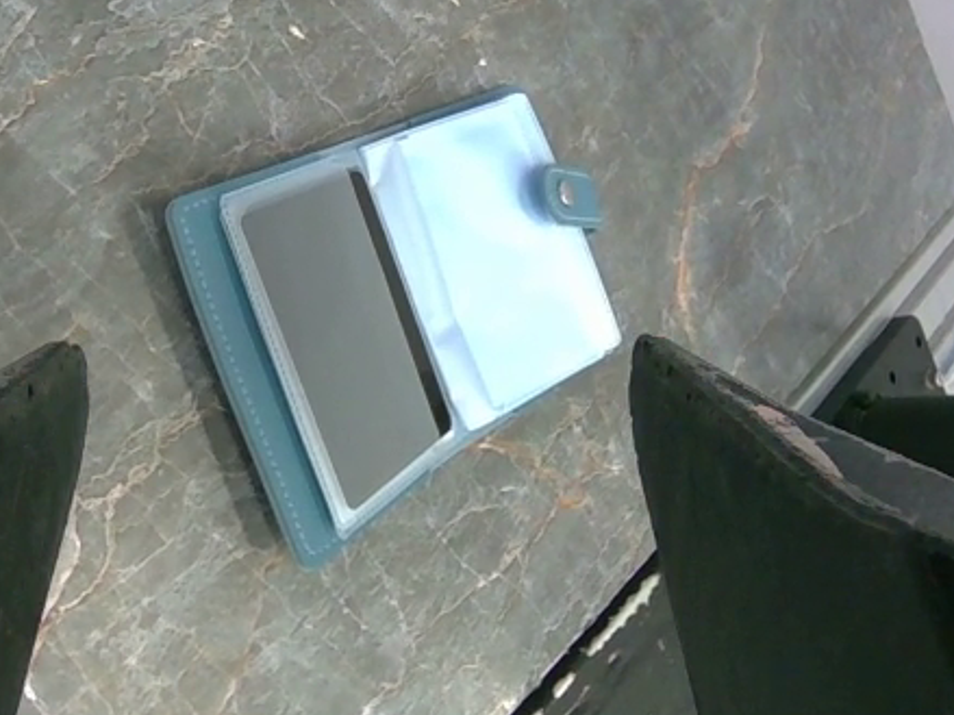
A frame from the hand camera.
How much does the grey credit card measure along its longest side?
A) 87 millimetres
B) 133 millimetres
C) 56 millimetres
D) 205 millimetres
A)
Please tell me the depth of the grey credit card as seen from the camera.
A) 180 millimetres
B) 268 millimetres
B)
